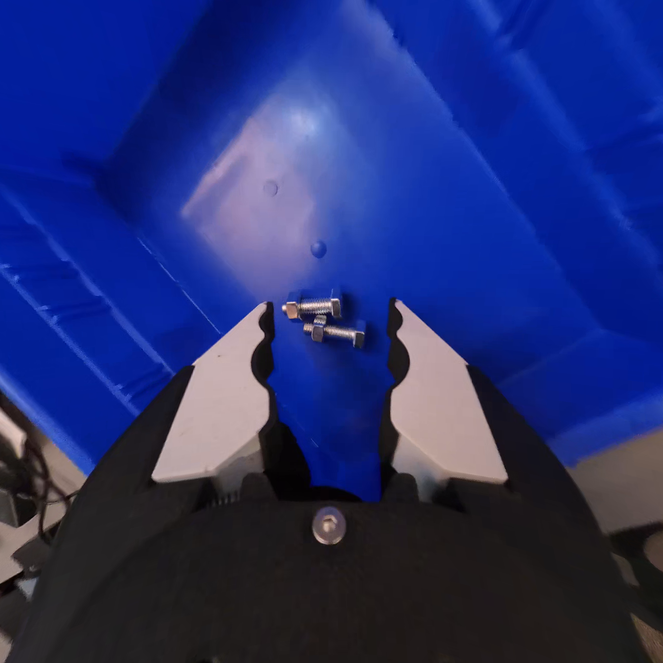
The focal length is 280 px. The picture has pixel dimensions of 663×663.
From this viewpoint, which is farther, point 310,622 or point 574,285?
point 574,285

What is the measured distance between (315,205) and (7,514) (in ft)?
1.543

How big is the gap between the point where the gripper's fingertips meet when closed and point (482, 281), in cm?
8.5

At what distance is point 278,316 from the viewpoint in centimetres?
18.4

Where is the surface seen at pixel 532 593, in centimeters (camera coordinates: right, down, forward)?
(3.0, 3.9, 4.2)

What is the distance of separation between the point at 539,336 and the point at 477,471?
12.9 centimetres

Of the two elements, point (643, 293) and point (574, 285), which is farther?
point (574, 285)

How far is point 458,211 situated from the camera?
0.147m

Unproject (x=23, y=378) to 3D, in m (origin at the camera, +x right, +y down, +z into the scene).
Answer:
(-0.116, 0.018, 0.105)

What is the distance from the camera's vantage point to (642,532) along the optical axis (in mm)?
209

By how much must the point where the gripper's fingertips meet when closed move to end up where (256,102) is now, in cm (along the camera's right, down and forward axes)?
(-4.1, -11.0, 0.1)

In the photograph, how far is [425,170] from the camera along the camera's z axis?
0.477ft

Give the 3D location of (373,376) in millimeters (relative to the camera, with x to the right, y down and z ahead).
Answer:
(27, 29, 183)

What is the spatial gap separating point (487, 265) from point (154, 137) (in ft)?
0.686

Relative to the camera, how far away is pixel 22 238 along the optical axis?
0.132 m

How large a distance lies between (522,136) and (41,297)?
0.700ft

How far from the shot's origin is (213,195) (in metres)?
0.170

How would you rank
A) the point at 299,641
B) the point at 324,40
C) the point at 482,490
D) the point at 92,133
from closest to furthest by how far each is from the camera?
the point at 299,641
the point at 482,490
the point at 324,40
the point at 92,133

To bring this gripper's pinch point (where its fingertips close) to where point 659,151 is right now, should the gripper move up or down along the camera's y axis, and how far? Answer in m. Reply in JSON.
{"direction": "up", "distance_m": 0.033}

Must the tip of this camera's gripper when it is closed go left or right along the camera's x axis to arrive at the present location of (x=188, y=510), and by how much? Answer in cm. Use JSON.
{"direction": "left", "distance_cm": 2.8}

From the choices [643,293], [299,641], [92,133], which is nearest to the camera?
[299,641]

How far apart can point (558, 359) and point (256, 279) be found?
18.2 cm

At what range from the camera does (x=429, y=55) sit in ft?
0.402

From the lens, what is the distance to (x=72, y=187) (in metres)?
0.170

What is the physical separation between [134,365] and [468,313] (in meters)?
0.179

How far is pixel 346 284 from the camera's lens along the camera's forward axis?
0.170 meters

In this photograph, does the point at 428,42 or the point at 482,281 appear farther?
the point at 482,281
